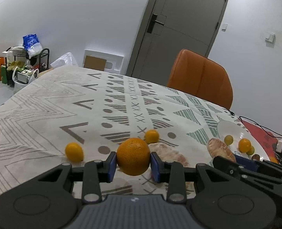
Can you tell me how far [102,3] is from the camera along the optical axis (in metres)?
1.184

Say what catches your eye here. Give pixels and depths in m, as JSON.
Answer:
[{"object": "pale tablecloth", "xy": [48, 111], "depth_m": 0.223}, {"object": "yellow-orange fruit", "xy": [74, 152], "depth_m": 0.165}, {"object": "grey door", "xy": [176, 33], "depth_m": 1.434}, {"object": "orange", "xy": [133, 156], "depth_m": 0.129}, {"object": "cluttered rack", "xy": [28, 62], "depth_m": 1.257}]

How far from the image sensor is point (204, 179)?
73 millimetres

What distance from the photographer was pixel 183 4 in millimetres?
1231

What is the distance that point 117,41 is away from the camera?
145.3 centimetres

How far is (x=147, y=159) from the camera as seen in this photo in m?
0.133

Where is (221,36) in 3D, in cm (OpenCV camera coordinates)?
(94.8, -91.3, 132.6)

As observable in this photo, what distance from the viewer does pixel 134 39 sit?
4.775 feet

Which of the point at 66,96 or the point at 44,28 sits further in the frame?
the point at 44,28

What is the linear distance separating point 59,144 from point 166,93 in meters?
0.356

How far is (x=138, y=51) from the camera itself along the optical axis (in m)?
1.529

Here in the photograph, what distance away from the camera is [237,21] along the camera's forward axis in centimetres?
104.9

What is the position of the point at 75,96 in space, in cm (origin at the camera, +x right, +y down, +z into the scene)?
(-14.1, -4.0, 29.2)

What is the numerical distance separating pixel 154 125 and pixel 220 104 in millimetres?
710

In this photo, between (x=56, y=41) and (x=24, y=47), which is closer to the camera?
(x=24, y=47)

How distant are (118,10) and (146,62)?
27.20 inches

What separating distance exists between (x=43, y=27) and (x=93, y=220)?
6.435ft

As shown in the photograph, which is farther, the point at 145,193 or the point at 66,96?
the point at 66,96
